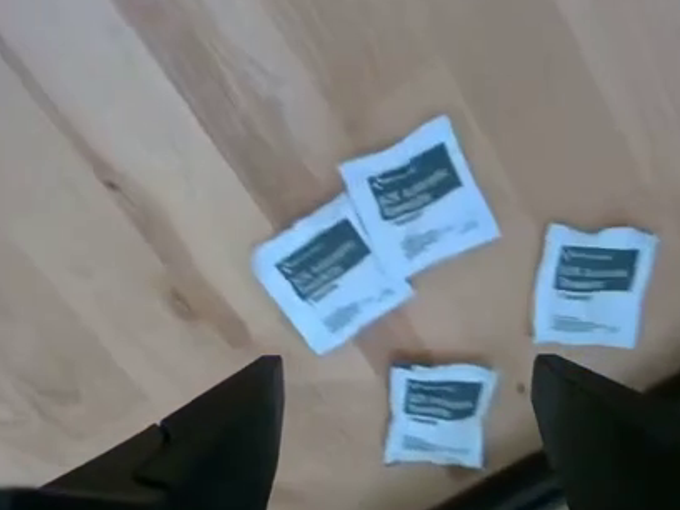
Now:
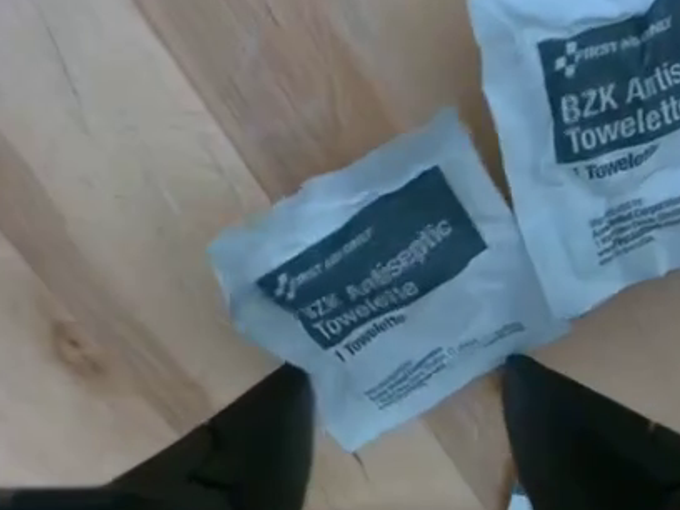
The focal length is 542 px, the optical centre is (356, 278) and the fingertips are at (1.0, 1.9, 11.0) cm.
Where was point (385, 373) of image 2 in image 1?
[331, 313]
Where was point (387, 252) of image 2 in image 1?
[327, 252]
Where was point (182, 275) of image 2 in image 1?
[238, 265]
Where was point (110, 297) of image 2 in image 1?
[202, 278]
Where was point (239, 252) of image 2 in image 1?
[265, 253]
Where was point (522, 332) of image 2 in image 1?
[393, 295]
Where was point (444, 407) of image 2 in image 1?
[360, 332]
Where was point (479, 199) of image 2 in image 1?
[361, 232]
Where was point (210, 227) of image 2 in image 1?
[252, 242]
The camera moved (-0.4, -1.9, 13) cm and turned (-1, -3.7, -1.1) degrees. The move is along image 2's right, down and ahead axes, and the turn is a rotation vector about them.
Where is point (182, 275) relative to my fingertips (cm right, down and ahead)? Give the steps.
In image 1: (238, 265)
Lens distortion: small
Without the rotation = (238, 265) rotated by (1, 3.7, 1.1) degrees = (274, 254)
Shift in x = 274 - 182 = 92 px
Pixels from centre = 274 - 356 = -82 px
Depth = (focal length × move right - pixels from centre × move ahead) / shift = (542 × (-0.4) - (-82) × 13) / 92 = (-216.8 - (-1066)) / 92 = 849.2 / 92 = 9.2 cm
Right of the camera = (x - centre x) × depth / focal length = (182 - 356) × 9.2 / 542 = -3.0 cm
Down from the camera = (y - centre y) × depth / focal length = (275 - 278) × 9.2 / 542 = -0.1 cm
From the fingertips = (right, down, depth) - fingertips = (-3.0, -0.1, 9.2) - (1.0, 1.9, 11.0) = (-4.0, -2.0, -1.8) cm
Between the fingers? no
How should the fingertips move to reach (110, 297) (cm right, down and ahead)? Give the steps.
In image 1: (202, 278)
Lens distortion: small
Without the rotation = (202, 278) rotated by (1, 3.7, 1.1) degrees = (239, 266)
Shift in x = 239 - 110 = 129 px
Pixels from centre = 239 - 356 = -117 px
Depth = (focal length × move right - pixels from centre × move ahead) / shift = (542 × (-0.4) - (-117) × 13) / 129 = (-216.8 - (-1521)) / 129 = 1304.2 / 129 = 10.1 cm
Right of the camera = (x - centre x) × depth / focal length = (110 - 356) × 10.1 / 542 = -4.6 cm
Down from the camera = (y - centre y) × depth / focal length = (297 - 278) × 10.1 / 542 = 0.4 cm
From the fingertips = (right, down, depth) - fingertips = (-4.6, 0.4, 10.1) - (1.0, 1.9, 11.0) = (-5.6, -1.5, -0.9) cm
Between the fingers? no
